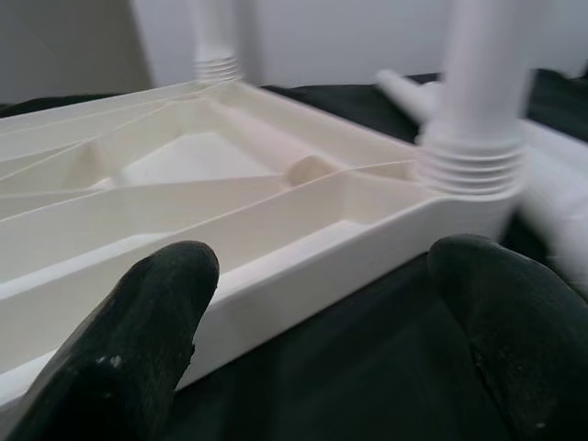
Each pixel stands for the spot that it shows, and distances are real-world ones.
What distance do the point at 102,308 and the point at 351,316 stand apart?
0.372 feet

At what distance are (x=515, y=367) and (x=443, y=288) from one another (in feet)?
0.103

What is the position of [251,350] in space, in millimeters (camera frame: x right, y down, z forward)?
(-18, 55, 152)

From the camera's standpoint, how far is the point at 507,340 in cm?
6.8

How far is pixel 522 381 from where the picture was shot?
2.57 inches

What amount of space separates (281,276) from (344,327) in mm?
37

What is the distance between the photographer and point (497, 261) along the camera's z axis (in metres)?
0.079

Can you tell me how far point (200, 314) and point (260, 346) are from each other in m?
0.072

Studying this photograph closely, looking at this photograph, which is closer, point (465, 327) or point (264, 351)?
point (465, 327)

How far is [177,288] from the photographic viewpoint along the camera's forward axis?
0.248 ft

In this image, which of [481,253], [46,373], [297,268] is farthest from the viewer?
[297,268]

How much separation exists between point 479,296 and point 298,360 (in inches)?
3.44

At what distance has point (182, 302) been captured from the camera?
76 mm

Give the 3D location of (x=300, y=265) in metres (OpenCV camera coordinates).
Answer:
(0.002, 0.020, 0.146)

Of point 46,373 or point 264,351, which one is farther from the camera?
point 264,351

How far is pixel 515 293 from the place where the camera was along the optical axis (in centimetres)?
7.0

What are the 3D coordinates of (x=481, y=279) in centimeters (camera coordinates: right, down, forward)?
(4.0, 1.4, 7.9)

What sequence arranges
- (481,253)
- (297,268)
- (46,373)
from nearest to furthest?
(46,373)
(481,253)
(297,268)

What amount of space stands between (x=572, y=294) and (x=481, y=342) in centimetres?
1.9

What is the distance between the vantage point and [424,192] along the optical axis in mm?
178

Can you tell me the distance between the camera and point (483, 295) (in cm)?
7.7

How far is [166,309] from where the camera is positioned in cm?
7.0
